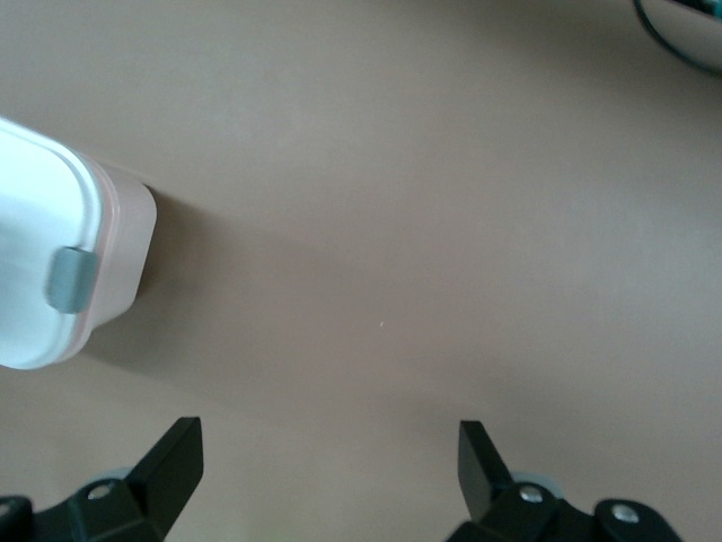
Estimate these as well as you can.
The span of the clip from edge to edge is 1.9 inches.
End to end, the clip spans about 2.9 inches.
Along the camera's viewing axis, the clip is 17.7 inches out.
